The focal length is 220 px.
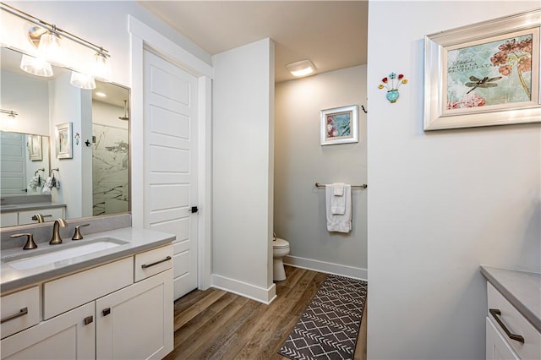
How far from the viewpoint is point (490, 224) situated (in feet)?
3.35

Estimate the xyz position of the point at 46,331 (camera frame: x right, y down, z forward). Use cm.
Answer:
(-89, 60, 88)

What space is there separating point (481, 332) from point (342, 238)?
1.68 m

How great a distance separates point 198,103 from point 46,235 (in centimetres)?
165

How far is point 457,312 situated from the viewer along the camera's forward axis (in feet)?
3.51

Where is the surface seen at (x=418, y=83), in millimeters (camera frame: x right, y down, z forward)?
(763, -498, 1133)

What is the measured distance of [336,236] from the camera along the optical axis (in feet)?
9.02

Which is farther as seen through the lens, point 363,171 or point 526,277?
point 363,171

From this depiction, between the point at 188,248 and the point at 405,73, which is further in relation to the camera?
the point at 188,248

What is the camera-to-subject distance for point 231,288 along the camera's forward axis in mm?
2320

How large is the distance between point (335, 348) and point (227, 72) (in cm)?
264

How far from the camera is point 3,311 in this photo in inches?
30.3

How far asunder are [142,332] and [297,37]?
2.57 meters

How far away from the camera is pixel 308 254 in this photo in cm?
292

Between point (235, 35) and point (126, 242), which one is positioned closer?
point (126, 242)

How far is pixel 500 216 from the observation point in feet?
3.30

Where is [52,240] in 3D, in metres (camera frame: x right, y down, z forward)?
(-1.21, 0.34, 1.23)

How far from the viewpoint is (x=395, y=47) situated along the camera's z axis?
1.18 meters

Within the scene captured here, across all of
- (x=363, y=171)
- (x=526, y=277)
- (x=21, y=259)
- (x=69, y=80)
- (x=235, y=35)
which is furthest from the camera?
(x=363, y=171)

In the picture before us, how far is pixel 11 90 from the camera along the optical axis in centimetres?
119

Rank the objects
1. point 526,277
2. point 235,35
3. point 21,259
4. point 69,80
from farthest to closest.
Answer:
point 235,35, point 69,80, point 21,259, point 526,277

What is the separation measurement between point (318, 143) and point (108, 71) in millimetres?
2210

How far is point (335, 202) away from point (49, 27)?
2.75m
